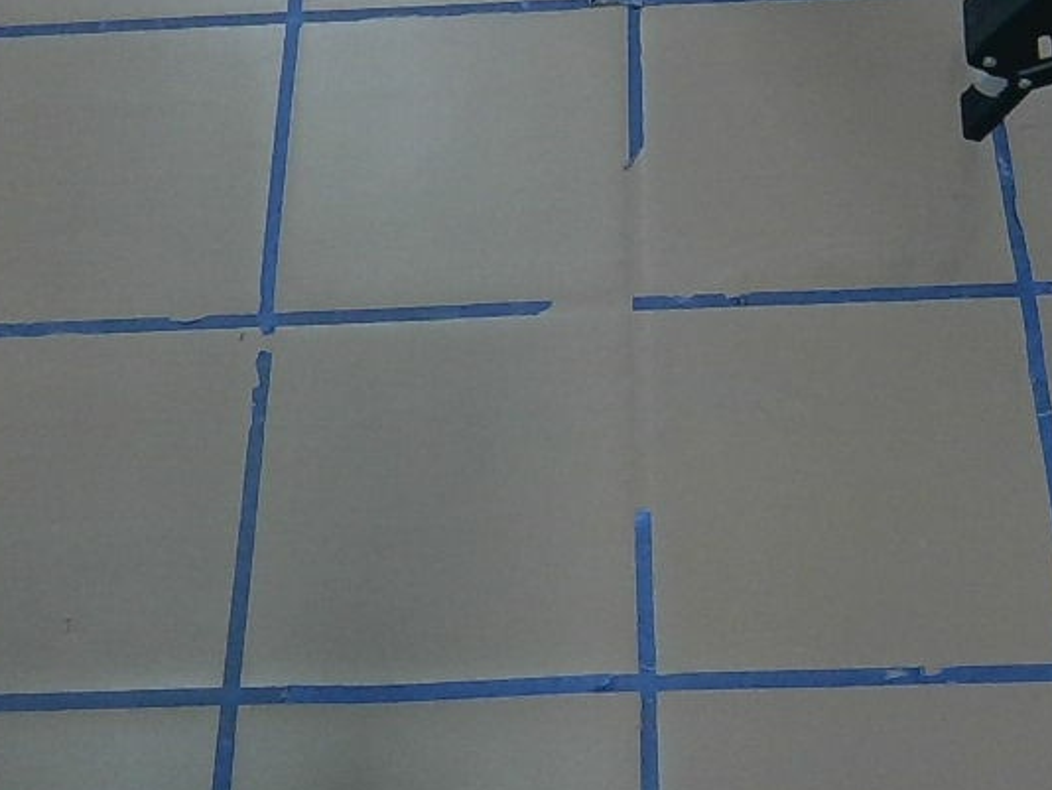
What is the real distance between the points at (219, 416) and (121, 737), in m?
0.199
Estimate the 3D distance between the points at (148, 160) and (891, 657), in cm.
59.0
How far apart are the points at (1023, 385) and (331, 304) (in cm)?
44.2
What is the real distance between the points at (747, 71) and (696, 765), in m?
0.461
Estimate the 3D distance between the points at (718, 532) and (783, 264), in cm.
18.4
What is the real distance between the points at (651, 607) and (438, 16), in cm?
45.3
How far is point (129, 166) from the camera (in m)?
0.948
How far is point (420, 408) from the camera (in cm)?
86.4
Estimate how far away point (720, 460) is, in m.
0.836
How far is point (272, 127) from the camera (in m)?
0.955
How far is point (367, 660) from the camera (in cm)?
79.9
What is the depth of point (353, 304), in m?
0.899
